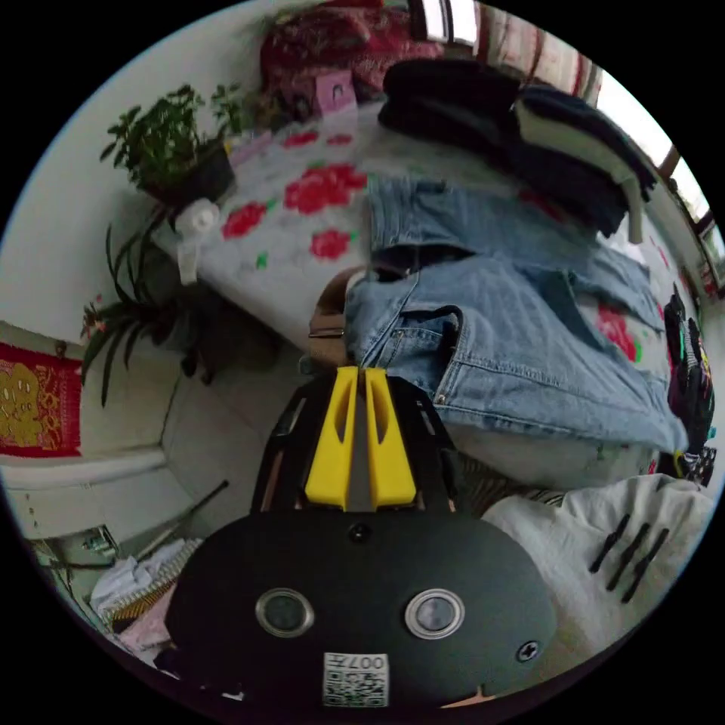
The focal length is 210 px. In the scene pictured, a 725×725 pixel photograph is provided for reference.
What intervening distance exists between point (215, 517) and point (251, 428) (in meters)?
0.734

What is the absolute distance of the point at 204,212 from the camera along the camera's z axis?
0.321m

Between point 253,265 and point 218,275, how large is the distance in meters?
0.086

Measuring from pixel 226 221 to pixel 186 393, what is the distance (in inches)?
49.77

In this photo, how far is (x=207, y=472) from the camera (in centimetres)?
101.0

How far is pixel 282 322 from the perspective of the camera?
0.301 metres

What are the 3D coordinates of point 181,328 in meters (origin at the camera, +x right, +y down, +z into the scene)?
(-0.745, -0.157, 0.654)

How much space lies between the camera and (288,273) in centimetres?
30.0

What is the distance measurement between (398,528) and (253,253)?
0.423 metres

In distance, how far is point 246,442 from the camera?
39.51 inches

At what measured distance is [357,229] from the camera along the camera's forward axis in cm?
30.6

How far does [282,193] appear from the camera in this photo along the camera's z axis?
1.123 feet

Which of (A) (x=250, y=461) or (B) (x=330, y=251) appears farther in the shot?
(A) (x=250, y=461)

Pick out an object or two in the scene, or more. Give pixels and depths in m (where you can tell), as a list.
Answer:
- light blue jeans (513, 340)
- floral bedsheet (302, 219): 0.321 m

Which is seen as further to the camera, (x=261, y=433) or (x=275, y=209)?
(x=261, y=433)

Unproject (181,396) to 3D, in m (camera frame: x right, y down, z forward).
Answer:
(-1.258, 0.191, 1.111)

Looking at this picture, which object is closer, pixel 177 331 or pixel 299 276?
pixel 299 276

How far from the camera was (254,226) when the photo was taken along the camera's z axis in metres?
0.331
